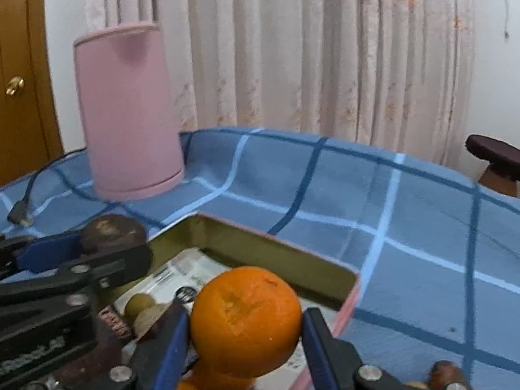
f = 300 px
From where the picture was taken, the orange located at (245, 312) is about 10.6 cm away.
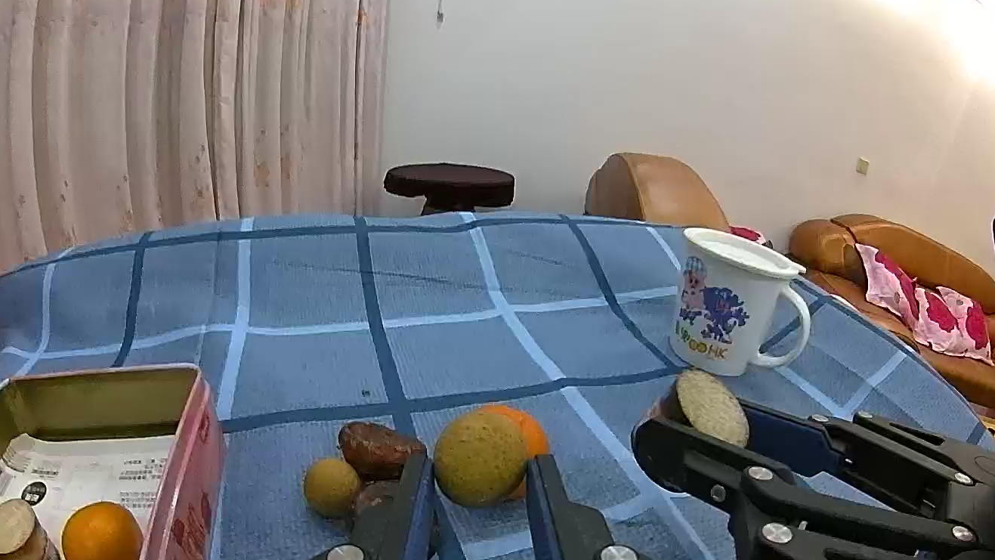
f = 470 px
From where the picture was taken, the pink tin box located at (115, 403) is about 19.5 cm away.
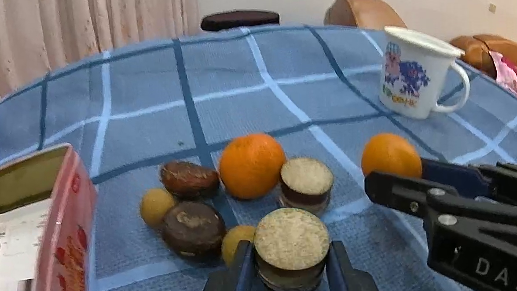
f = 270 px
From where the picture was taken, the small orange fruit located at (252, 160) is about 16.9 cm away.
